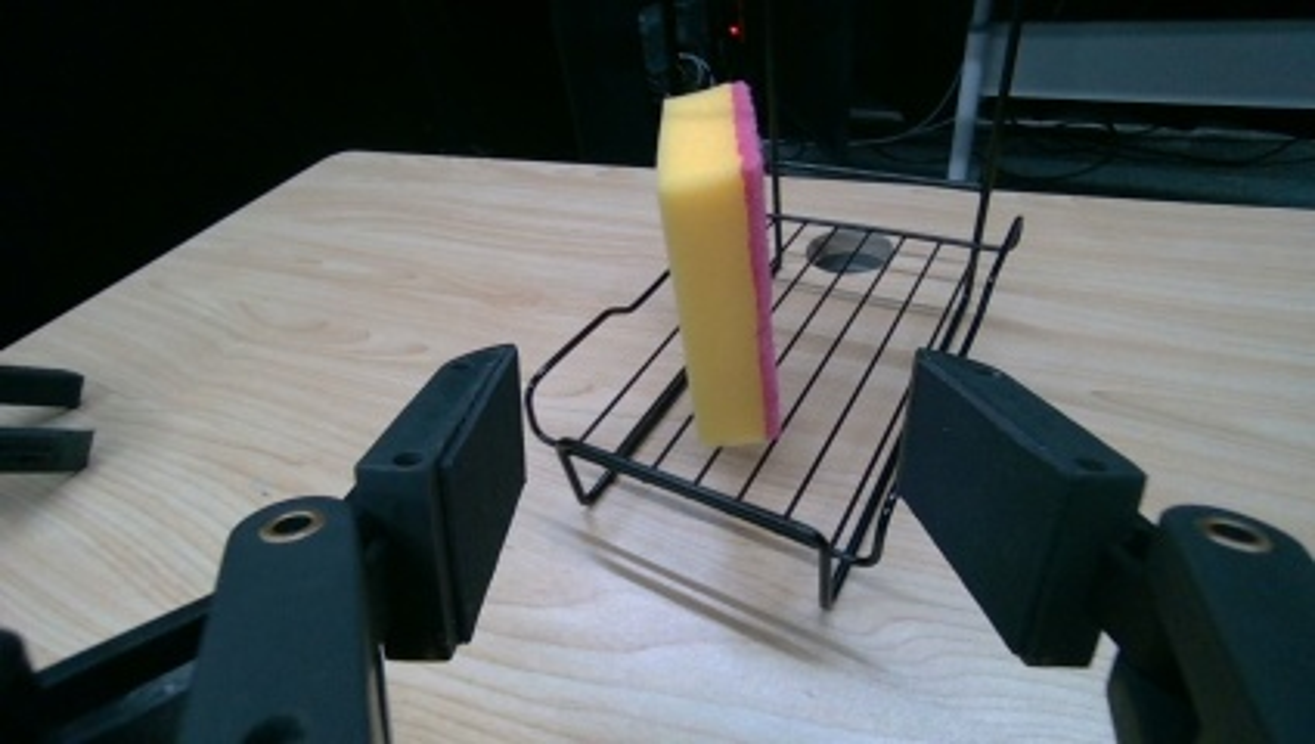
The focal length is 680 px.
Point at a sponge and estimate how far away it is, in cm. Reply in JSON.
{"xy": [708, 150], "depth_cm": 19.3}
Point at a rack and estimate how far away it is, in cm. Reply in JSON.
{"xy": [882, 289], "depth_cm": 36.3}
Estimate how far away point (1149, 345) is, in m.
0.301
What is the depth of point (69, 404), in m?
0.414
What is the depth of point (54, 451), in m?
0.350
